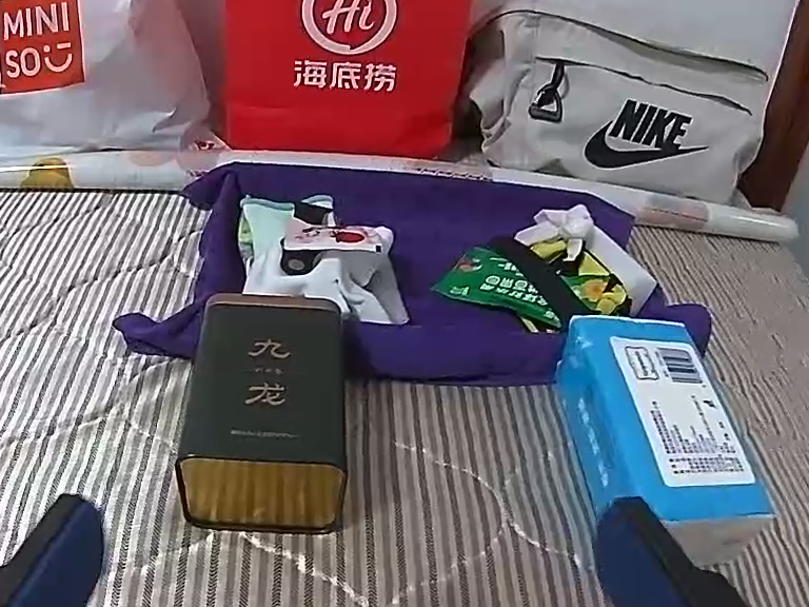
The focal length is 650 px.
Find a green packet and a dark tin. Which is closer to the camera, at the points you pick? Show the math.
Green packet: pixel (492, 284), depth ≈ 47.6 cm
Dark tin: pixel (267, 415), depth ≈ 30.6 cm
Compare the depths: 30.6 < 47.6
Closer to the camera: dark tin
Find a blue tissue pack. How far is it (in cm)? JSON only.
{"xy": [666, 424], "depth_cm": 32.8}
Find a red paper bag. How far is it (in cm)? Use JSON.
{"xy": [350, 13], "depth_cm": 54.2}
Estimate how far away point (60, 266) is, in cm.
47.9
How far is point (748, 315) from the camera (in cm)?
52.6
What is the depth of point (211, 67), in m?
0.619
